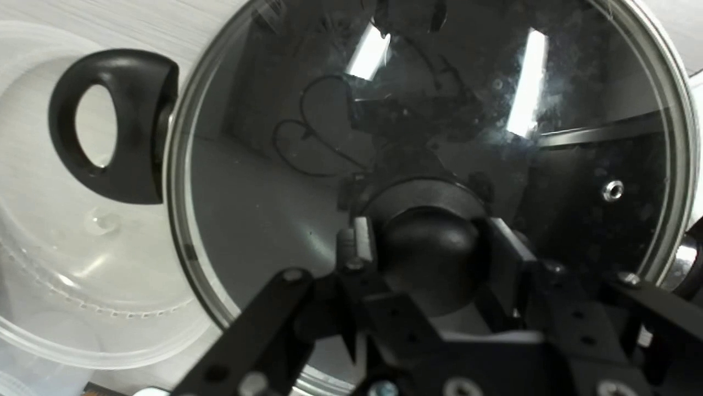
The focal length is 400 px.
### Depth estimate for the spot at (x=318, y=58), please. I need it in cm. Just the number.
19.0

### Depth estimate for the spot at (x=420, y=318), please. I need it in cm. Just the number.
9.4

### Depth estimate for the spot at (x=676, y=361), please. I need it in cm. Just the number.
10.4

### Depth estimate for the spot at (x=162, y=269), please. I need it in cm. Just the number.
35.9

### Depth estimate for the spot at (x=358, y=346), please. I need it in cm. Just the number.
10.7

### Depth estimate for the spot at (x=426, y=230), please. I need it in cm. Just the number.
14.7

